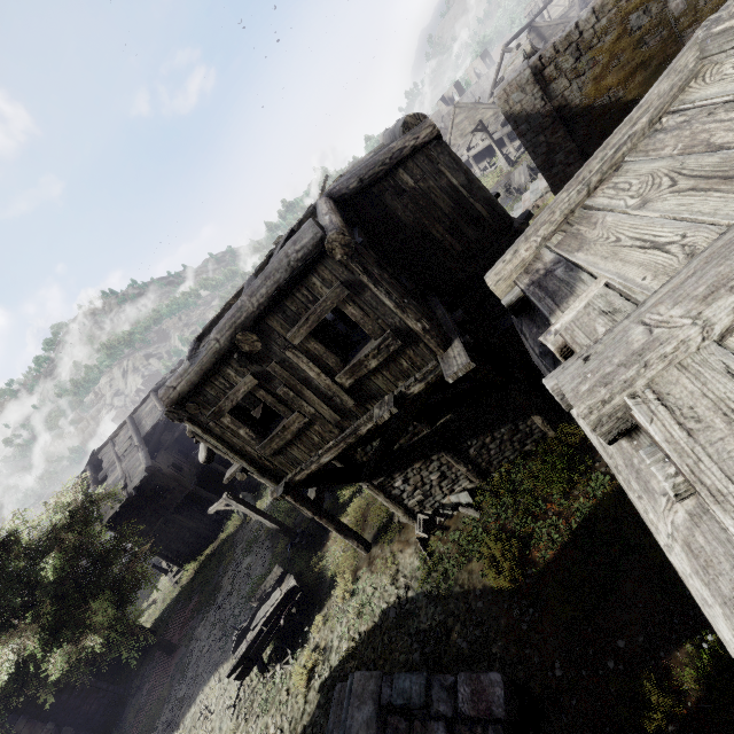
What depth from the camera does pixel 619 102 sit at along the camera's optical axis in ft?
39.9

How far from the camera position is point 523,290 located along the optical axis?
3.35 m

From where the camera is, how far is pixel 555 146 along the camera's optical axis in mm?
13367

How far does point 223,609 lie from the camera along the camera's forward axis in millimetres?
18062

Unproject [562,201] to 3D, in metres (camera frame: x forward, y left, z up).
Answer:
(3.37, -1.80, 1.52)

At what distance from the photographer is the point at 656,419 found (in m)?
1.54

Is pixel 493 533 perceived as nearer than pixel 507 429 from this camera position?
Yes

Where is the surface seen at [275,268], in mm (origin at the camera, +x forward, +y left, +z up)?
(5734, 1425, 1532)

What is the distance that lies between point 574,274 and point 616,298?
24.2 inches

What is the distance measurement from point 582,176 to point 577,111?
12.9 metres

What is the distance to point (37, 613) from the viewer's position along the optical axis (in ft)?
45.1

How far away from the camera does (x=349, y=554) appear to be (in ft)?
43.2

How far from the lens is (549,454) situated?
8977 mm

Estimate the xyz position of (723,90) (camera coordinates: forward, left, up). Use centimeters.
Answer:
(246, -239, 186)

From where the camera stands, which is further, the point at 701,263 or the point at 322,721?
the point at 322,721

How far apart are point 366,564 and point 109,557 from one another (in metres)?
13.3

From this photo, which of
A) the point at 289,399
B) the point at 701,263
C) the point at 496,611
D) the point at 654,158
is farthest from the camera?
the point at 496,611

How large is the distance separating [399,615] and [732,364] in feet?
33.6

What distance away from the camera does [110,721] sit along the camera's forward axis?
1939 centimetres

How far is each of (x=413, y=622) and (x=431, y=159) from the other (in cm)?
1053

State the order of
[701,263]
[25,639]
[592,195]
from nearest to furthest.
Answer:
1. [701,263]
2. [592,195]
3. [25,639]

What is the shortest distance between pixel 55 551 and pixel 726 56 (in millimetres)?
20743

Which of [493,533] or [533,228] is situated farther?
[493,533]
